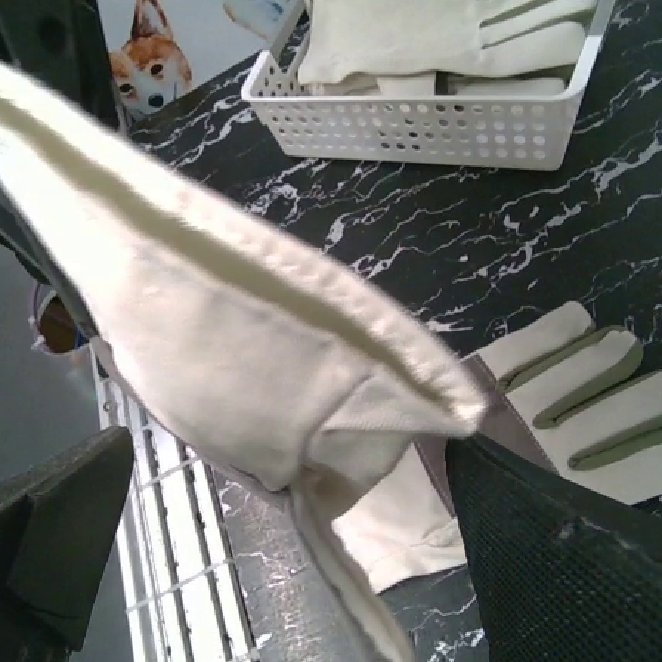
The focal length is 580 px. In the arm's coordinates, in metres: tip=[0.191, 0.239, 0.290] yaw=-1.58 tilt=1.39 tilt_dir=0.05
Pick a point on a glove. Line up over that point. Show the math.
Glove: pixel (271, 358)
Spot straight below the gripper: (289, 437)
Gap right in the image ≈ 0.012 m, ignoring height (the point only appears left of the landing spot because of the viewpoint)
Gap up in the image ≈ -0.003 m
Image right, in the arm's axes = (cos(yaw), sin(yaw)) = (cos(-1.58), sin(-1.58)) = (-0.009, -1.000)
Image up, in the arm's axes = (-sin(yaw), cos(yaw)) = (1.000, -0.009)
Move = gap right * image right + gap up * image up = 0.012 * (-0.009, -1.000) + (-0.003) * (1.000, -0.009) = (-0.003, -0.012) m
Target = tip + move = (0.191, 0.239) + (-0.003, -0.012) = (0.188, 0.227) m
Distance to move = sqrt((-0.003)^2 + (-0.012)^2) = 0.012 m
Lined up before moving (within 0.02 m)? 0.012 < 0.02, so yes
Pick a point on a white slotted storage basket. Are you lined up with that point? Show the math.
White slotted storage basket: pixel (483, 132)
Spot straight below the gripper: (289, 437)
Gap right in the image ≈ 0.084 m
Gap up in the image ≈ 0.333 m
Image right, in the arm's axes = (cos(yaw), sin(yaw)) = (cos(-1.58), sin(-1.58)) = (-0.009, -1.000)
Image up, in the arm's axes = (-sin(yaw), cos(yaw)) = (1.000, -0.009)
Move = gap right * image right + gap up * image up = 0.084 * (-0.009, -1.000) + 0.333 * (1.000, -0.009) = (0.332, -0.087) m
Target = tip + move = (0.191, 0.239) + (0.332, -0.087) = (0.523, 0.152) m
Distance to move = sqrt(0.332^2 + (-0.087)^2) = 0.343 m
Lined up (within 0.02 m)? 0.343 >= 0.02, so no
